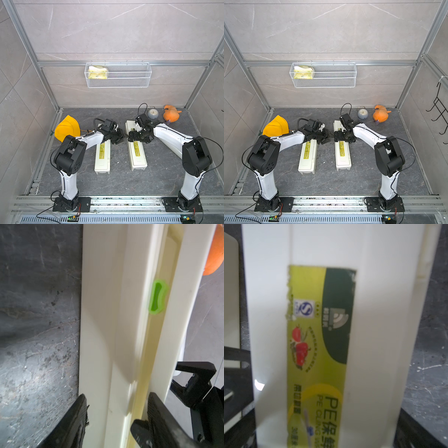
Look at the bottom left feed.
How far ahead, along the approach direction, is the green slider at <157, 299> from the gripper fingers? Along the gripper's pointing direction, the green slider at <157, 299> lies ahead of the fingertips by 2 centimetres.
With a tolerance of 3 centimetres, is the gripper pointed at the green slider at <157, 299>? no
